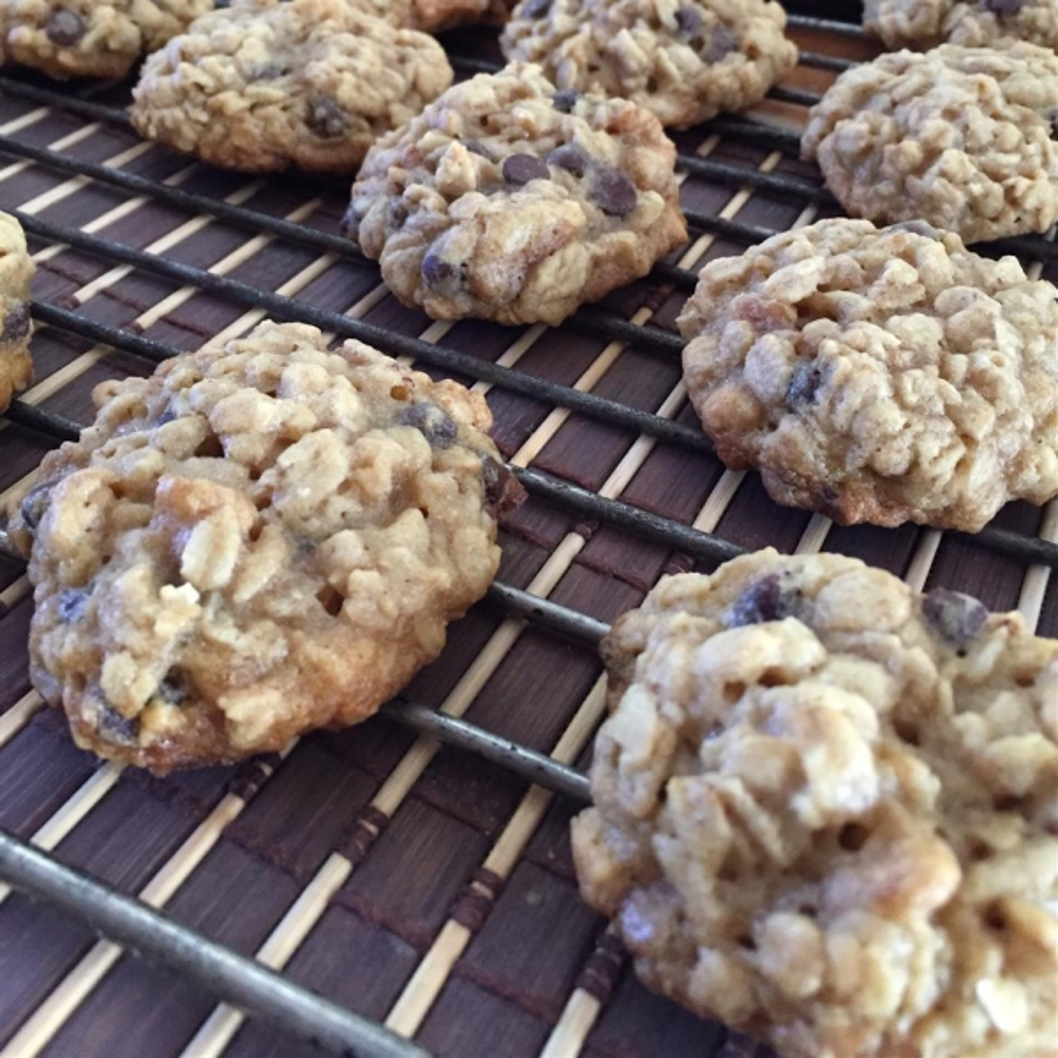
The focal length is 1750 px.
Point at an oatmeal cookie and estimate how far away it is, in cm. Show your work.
Position in the image: (519, 200)
Opposite edges: (346, 221), (674, 182)
Size in the image = √((674 - 346)² + (221 - 182)²) = 330 px
True size ≈ 5.2 cm
Depth = focal length × true size / size in the image = 1750 × 5.2 / 330 = 27.6 cm
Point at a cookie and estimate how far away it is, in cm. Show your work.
Position in the image: (256, 545)
Opposite edges: (34, 672), (489, 415)
Size in the image = √((489 - 34)² + (672 - 415)²) = 523 px
True size ≈ 6.5 cm
Depth = focal length × true size / size in the image = 1750 × 6.5 / 523 = 21.7 cm
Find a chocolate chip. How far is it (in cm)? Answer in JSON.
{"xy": [764, 602], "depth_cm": 20.5}
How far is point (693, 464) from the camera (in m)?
0.260
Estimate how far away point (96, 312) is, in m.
0.283
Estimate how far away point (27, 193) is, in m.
0.309
